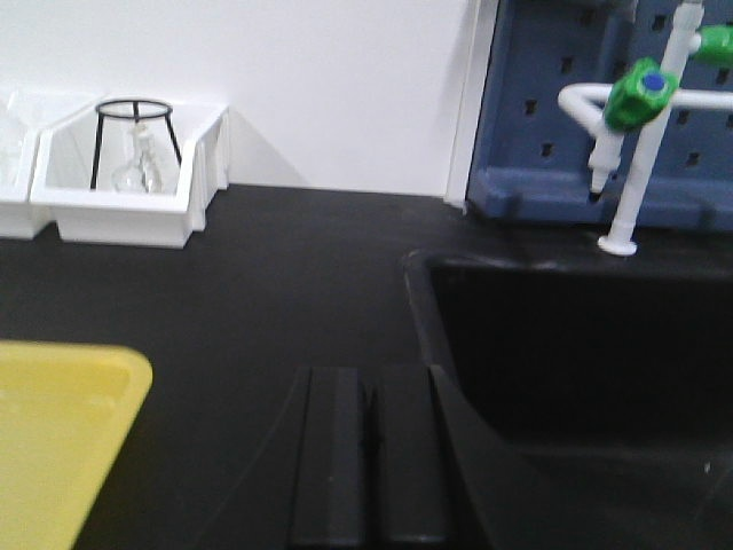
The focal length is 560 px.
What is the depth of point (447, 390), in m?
0.107
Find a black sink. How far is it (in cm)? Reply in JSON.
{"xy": [573, 343], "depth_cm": 68.8}
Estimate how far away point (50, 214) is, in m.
0.644
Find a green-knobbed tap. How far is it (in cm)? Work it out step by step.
Location: (631, 125)
Opposite edges: (618, 80), (655, 114)
Apparent size = √((655 − 618)² + (114 − 80)²) = 50 px
True size ≈ 3.9 cm
Depth = focal length × true size ÷ apparent size = 560 × 3.9 ÷ 50 = 43.7 cm
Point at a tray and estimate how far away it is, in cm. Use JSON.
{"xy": [57, 424], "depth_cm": 38.9}
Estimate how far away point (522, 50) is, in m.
0.717
